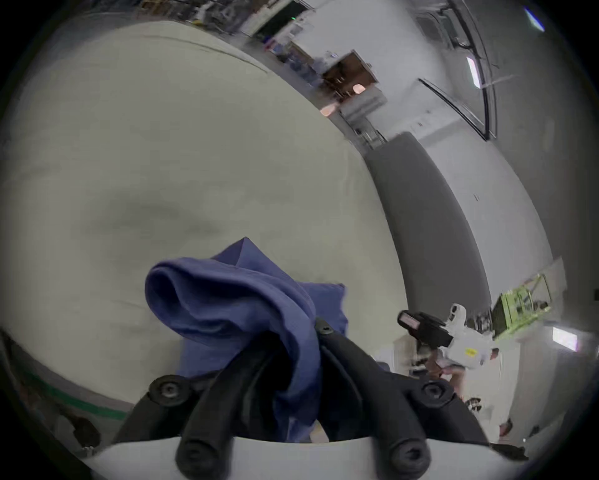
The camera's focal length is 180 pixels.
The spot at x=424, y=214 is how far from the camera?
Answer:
923 millimeters
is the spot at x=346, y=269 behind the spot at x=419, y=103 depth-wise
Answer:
no
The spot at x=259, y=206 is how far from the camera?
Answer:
360 millimeters
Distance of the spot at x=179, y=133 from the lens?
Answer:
260 millimeters
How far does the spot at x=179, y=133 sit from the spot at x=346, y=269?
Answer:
552 millimeters
